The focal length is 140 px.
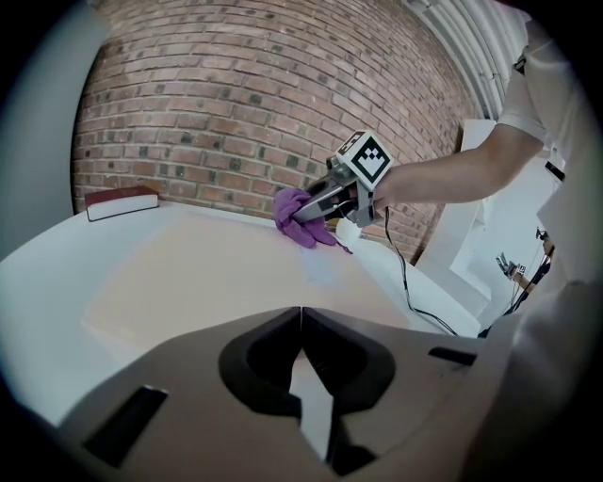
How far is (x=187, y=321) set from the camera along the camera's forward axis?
0.095 metres

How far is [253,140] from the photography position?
1.384 feet

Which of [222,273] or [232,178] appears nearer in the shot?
[222,273]

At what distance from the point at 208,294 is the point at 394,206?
925 millimetres

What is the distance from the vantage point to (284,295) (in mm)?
140

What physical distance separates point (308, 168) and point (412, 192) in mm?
406

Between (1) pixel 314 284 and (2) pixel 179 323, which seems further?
(1) pixel 314 284

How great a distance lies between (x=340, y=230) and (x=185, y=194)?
24.86 inches

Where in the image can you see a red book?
(121, 200)

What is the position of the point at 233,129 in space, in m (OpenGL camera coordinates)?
(-0.236, 0.377, -0.384)

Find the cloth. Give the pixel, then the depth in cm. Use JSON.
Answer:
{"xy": [310, 235], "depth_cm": 25.2}

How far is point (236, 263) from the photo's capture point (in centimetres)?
15.5

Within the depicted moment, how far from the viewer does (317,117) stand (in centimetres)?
43.8

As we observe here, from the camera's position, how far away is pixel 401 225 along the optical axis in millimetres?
842

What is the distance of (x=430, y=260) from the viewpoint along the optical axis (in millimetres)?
901

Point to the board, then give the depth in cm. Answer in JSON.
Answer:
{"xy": [208, 274], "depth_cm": 13.3}

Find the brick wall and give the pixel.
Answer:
[246, 95]

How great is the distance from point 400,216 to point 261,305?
3.201ft

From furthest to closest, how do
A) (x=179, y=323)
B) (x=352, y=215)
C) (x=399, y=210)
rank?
1. (x=399, y=210)
2. (x=352, y=215)
3. (x=179, y=323)

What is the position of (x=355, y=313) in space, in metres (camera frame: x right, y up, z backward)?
(0.058, -0.081, -0.142)

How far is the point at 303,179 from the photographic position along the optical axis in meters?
0.534
